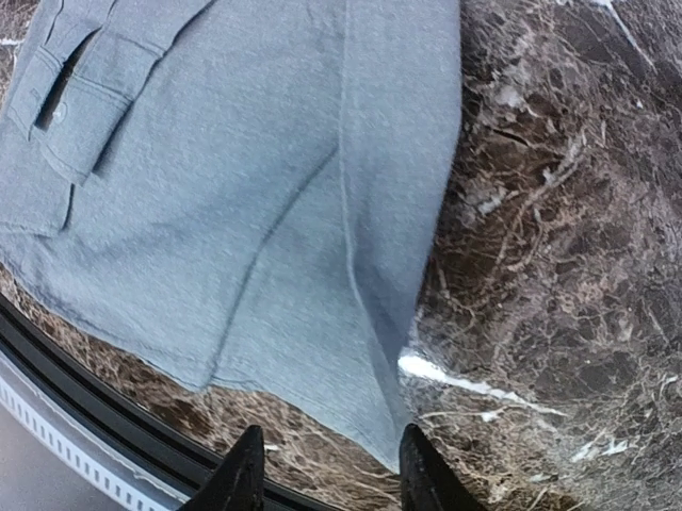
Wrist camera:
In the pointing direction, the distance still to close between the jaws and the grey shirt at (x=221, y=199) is 9.3 centimeters.
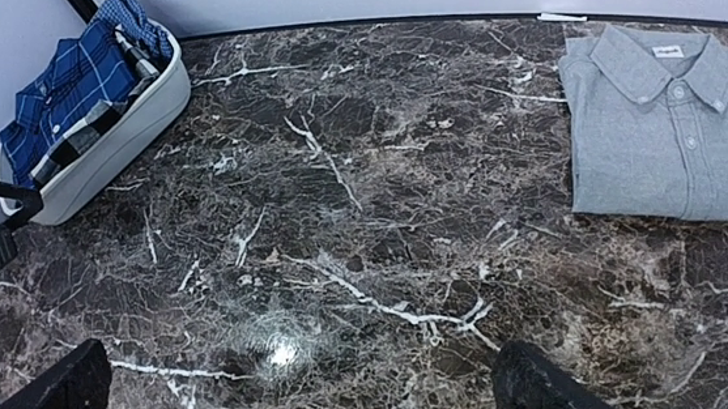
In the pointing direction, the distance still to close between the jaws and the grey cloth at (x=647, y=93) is 25.8 centimeters.
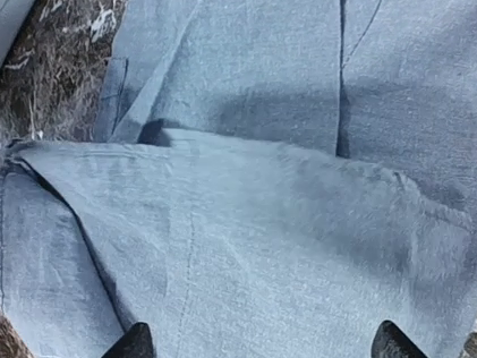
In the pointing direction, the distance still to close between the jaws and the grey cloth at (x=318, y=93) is 8.5 centimeters.
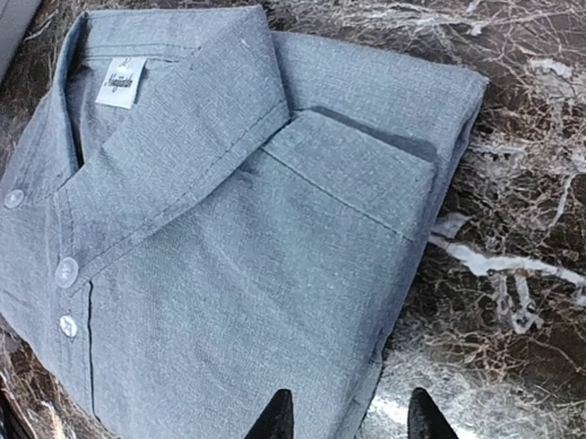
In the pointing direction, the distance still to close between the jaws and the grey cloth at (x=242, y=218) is 5.2 centimeters.
